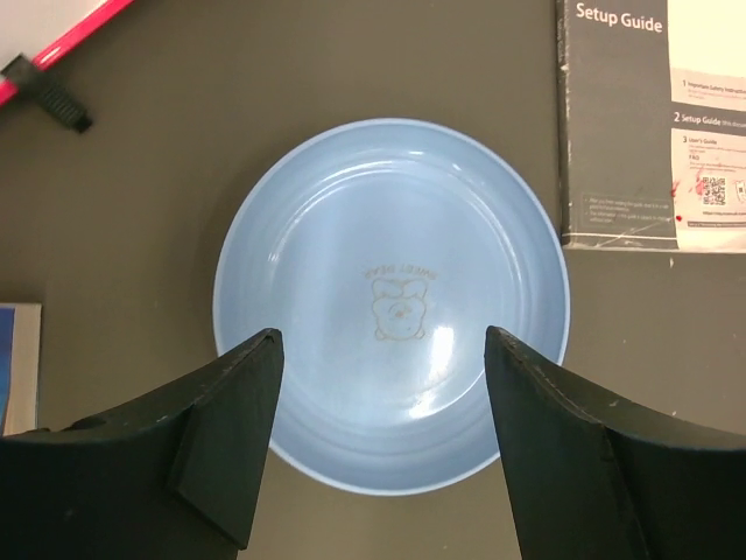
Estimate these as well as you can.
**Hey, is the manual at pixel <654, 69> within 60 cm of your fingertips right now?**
yes

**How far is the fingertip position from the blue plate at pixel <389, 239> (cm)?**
12.1

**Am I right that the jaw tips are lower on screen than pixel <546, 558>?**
no

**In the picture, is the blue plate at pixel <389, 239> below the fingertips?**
no

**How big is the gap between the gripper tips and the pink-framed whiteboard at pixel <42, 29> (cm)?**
20.8

